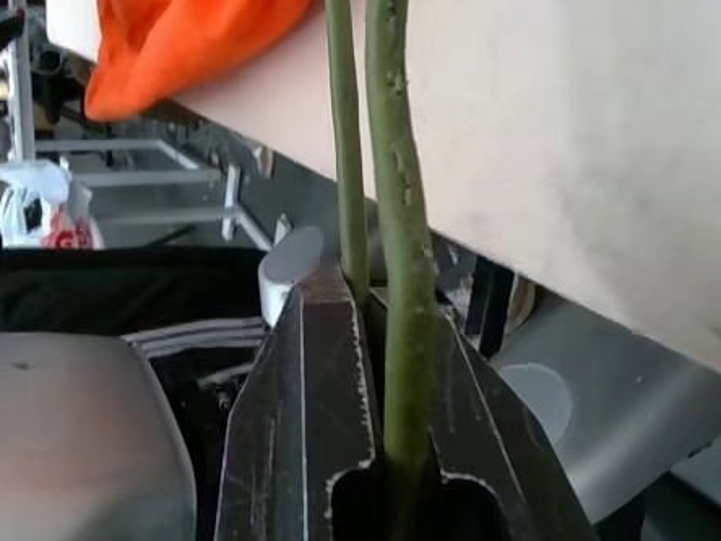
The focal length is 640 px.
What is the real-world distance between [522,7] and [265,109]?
117 millimetres

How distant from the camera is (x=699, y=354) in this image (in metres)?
0.111

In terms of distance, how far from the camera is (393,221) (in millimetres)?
63

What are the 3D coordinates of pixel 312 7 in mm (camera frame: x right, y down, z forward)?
(-16, -85, 203)

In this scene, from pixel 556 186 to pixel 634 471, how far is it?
0.764 feet

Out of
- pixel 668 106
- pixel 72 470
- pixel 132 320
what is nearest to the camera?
pixel 668 106

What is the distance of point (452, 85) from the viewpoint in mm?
156

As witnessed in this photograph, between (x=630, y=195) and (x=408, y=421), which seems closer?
(x=408, y=421)

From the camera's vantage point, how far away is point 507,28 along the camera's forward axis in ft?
0.462

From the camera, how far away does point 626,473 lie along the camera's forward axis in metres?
0.317

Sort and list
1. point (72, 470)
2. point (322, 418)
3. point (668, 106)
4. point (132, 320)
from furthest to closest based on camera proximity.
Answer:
point (132, 320) → point (72, 470) → point (668, 106) → point (322, 418)

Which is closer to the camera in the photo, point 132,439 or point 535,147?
point 535,147

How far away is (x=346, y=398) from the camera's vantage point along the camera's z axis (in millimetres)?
63

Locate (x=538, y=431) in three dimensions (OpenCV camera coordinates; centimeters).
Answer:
(1.8, 1.6, 6.6)

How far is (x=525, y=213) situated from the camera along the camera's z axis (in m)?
0.142

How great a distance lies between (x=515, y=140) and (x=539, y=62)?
1.7 centimetres

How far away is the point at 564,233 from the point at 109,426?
0.228 metres

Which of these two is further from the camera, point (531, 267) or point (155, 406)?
point (155, 406)

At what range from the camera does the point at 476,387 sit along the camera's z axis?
0.069m

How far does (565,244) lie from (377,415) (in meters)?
0.083

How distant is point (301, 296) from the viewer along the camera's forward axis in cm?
7.9

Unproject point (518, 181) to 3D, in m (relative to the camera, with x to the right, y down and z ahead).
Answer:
(0.034, -0.020, 0.142)
